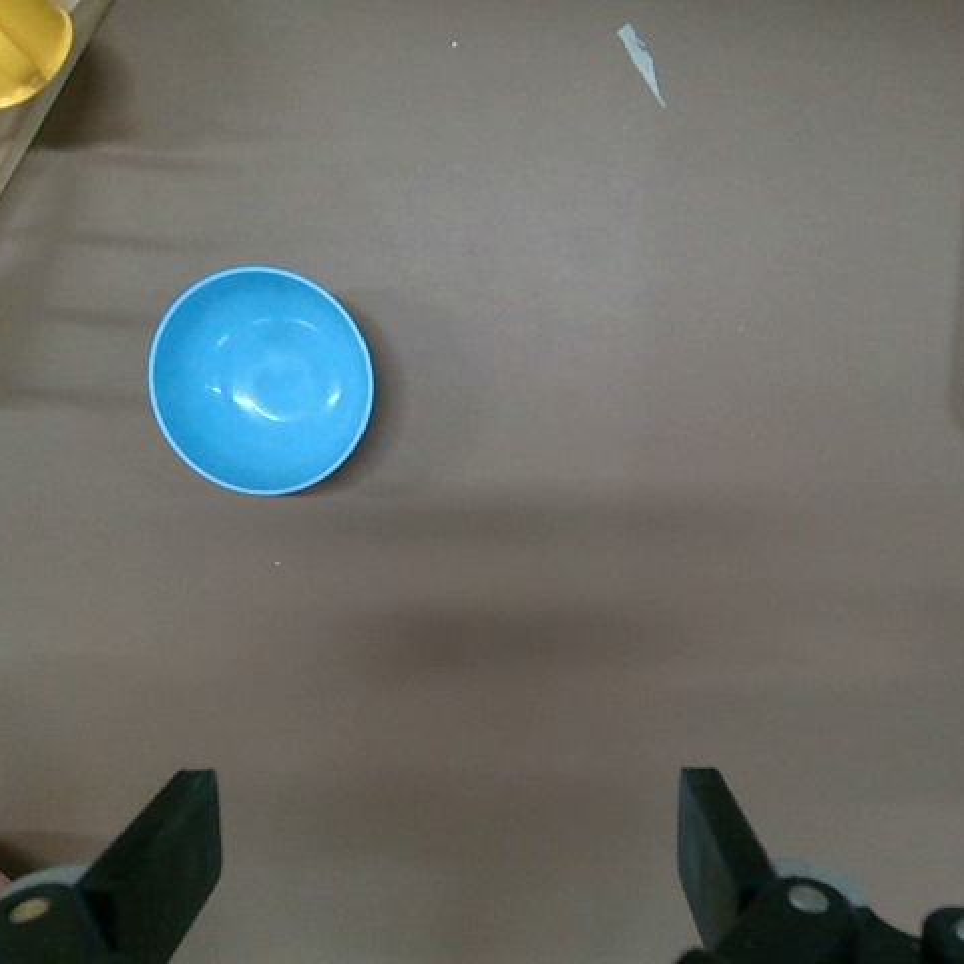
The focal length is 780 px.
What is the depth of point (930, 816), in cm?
55.2
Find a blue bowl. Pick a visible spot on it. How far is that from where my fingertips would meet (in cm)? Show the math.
Where the fingertips would meet: at (451, 784), depth ~ 16.4 cm
Blue bowl: at (260, 380), depth ~ 50.1 cm
Ahead = object depth - fingertip depth = 50.1 - 16.4 = 33.7 cm
Right of the fingertips ~ -14.5 cm
Down from the fingertips ~ -13.3 cm
Distance = sqrt(ahead**2 + right**2 + down**2) = sqrt(33.7**2 + (-14.5)**2 + (-13.3)**2) = 39.0 cm
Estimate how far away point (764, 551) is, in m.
0.52
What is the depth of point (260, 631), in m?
0.54
